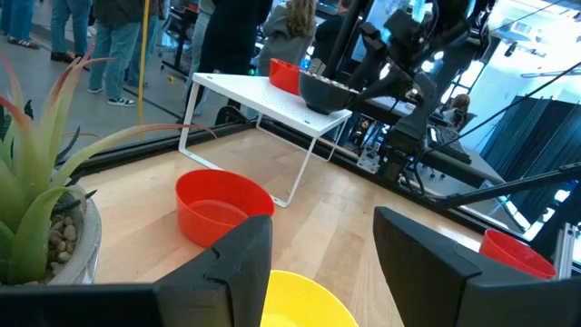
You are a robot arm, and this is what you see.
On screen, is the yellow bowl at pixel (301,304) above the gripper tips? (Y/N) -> N
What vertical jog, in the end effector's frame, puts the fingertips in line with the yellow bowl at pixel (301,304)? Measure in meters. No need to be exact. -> down: 0.15 m
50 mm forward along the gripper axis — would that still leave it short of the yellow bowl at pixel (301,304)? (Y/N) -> Y
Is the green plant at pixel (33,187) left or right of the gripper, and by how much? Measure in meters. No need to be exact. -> left: 0.16 m
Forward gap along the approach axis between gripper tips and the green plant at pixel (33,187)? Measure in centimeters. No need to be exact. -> 5 cm
